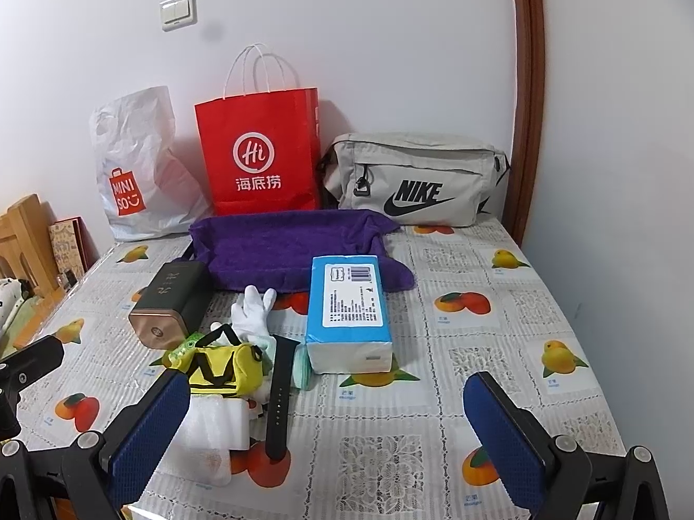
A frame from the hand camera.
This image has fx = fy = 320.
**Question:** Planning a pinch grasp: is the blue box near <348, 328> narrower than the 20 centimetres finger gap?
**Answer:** Yes.

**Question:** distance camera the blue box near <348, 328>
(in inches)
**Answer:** 13.1

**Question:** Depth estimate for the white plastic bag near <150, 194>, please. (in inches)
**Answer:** 22.1

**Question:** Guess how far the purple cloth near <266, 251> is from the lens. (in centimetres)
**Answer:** 57.4

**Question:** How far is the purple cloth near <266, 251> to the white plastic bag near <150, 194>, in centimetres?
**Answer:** 27.4

